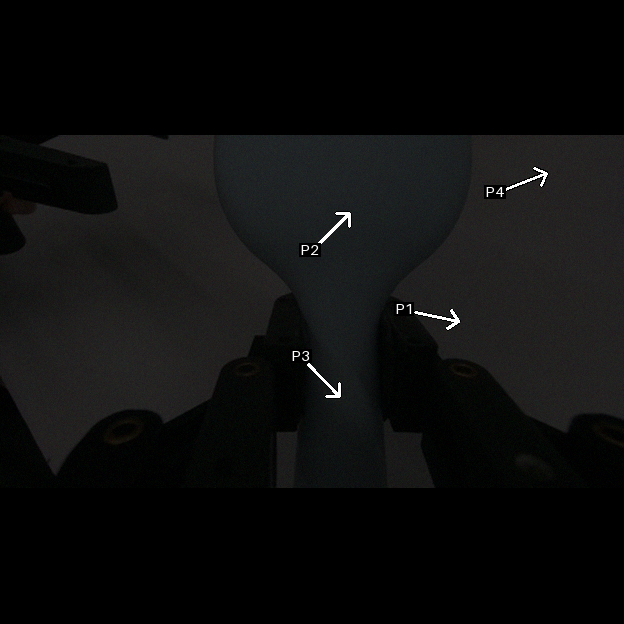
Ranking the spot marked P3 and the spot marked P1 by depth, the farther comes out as the spot marked P1.
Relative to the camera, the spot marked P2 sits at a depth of 7 centimeters.
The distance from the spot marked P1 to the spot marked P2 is 15 centimeters.
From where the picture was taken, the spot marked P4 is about 25 centimeters away.
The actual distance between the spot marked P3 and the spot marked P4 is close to 28 centimeters.
